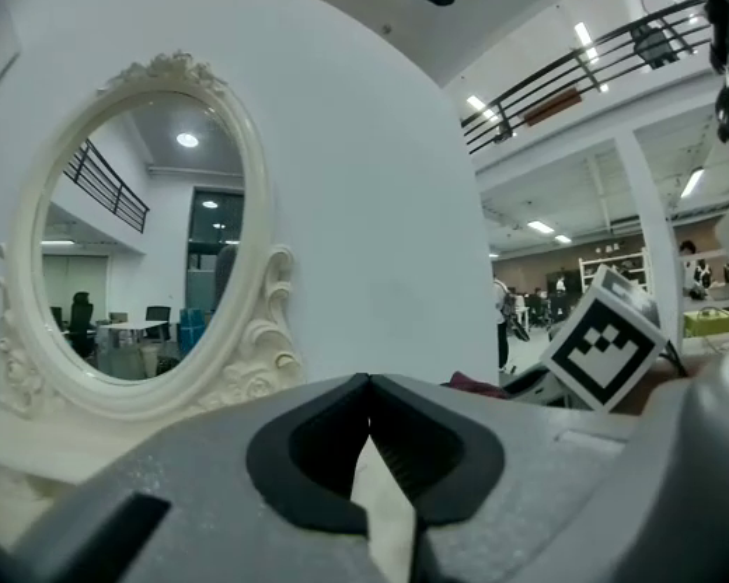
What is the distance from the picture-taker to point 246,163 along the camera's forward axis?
31.3 centimetres

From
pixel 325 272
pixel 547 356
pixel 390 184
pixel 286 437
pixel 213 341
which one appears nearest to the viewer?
pixel 286 437

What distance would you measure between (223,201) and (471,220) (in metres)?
0.767

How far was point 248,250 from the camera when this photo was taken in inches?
12.59

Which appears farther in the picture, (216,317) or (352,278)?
(352,278)

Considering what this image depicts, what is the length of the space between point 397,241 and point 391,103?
493mm

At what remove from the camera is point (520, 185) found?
7.489ft

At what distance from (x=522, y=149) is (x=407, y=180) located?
8.431 feet

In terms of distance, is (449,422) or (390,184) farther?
(390,184)

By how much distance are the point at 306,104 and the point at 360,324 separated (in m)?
0.530

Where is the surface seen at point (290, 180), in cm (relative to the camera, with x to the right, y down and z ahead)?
(-14.6, -21.7, 37.1)

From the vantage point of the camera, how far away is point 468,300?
2.148 ft

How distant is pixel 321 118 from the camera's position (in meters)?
0.407

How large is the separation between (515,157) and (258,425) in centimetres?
316.9

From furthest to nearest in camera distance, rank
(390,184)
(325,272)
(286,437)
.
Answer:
1. (390,184)
2. (325,272)
3. (286,437)

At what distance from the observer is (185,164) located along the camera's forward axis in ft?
0.956

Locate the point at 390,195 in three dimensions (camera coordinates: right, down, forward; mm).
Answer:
(66, -244, 504)

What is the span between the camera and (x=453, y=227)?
2.098ft

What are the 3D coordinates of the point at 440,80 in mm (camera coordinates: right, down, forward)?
(1388, -3804, 2654)

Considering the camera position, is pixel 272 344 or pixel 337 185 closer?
pixel 272 344

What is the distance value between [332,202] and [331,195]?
17 millimetres

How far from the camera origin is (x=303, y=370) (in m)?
0.352

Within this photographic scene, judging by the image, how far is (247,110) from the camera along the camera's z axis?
31.2 cm
